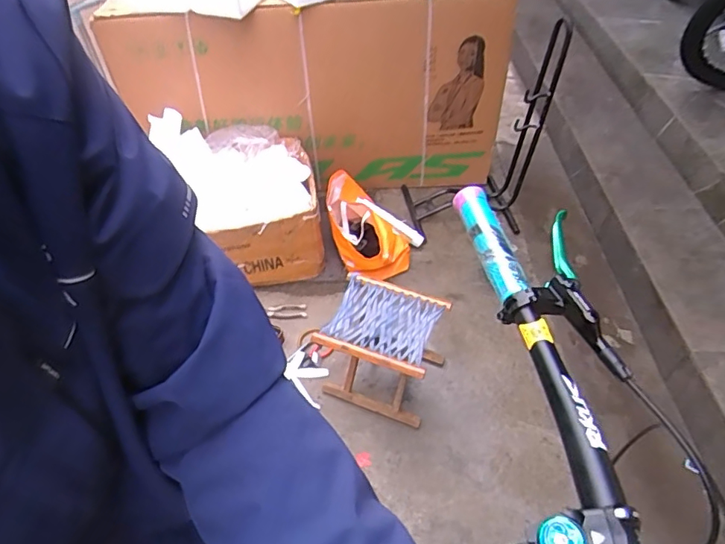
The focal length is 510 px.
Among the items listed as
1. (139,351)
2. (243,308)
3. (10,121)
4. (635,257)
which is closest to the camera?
(10,121)

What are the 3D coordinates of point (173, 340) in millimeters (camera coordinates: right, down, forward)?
(-112, 41, 297)

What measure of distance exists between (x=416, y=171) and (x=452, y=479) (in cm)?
117.7

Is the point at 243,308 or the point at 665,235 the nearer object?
the point at 243,308

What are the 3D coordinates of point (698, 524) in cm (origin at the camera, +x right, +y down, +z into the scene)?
(72.6, 54.6, 115.4)

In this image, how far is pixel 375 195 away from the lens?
2088 mm

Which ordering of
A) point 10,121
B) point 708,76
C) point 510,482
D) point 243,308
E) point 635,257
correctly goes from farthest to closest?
point 708,76 → point 635,257 → point 510,482 → point 243,308 → point 10,121

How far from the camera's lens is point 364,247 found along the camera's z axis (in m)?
1.740

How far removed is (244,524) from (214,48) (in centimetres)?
175.6

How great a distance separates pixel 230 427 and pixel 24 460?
0.112 meters

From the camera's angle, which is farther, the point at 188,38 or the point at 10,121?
the point at 188,38

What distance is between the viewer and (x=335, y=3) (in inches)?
66.68

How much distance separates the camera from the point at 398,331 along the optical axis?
1.334m

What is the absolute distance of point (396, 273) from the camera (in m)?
1.785

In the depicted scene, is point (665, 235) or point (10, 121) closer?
point (10, 121)

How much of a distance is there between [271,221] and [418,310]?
579 mm

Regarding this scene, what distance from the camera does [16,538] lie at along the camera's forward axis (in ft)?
0.792

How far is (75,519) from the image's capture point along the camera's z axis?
0.280 meters

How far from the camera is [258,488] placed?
306mm

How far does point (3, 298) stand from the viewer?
8.19 inches

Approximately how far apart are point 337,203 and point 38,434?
63.43 inches

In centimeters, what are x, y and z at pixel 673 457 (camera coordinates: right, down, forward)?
(77.3, 46.1, 132.3)

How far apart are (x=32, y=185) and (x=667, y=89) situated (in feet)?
6.753
